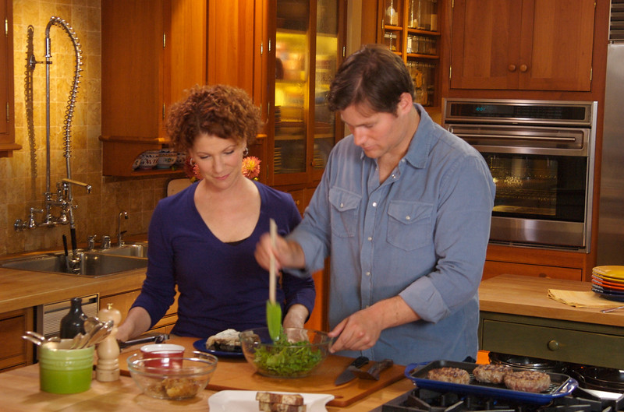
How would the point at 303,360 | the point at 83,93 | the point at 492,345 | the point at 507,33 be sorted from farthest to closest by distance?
the point at 507,33
the point at 83,93
the point at 492,345
the point at 303,360

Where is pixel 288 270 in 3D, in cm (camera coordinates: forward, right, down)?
(225, -6, 18)

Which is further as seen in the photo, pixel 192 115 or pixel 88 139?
pixel 88 139

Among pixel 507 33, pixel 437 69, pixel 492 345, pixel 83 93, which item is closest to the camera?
pixel 492 345

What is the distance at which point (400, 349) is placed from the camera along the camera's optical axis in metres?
2.17

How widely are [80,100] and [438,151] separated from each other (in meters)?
2.39

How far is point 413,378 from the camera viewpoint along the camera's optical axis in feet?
5.62

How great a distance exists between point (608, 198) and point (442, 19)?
246 centimetres

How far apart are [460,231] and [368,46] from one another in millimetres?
521

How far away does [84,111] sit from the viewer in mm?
3961

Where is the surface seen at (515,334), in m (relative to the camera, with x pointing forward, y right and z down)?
(3.07, 0.77, 0.49)

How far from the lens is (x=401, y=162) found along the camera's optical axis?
2119 millimetres

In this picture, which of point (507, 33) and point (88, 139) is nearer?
point (88, 139)

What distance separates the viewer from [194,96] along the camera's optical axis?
2.32 meters

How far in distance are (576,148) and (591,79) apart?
1.30ft

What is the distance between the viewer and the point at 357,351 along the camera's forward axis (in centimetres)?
227

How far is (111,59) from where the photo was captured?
4.00 m

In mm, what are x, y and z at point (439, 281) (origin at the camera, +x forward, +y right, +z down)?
(1962, 310, 184)

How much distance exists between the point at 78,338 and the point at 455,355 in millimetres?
981

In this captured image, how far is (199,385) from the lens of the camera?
1.74 meters

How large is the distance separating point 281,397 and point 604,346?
5.72 feet

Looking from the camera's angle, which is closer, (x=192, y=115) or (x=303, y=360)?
(x=303, y=360)

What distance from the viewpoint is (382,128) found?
1990 millimetres
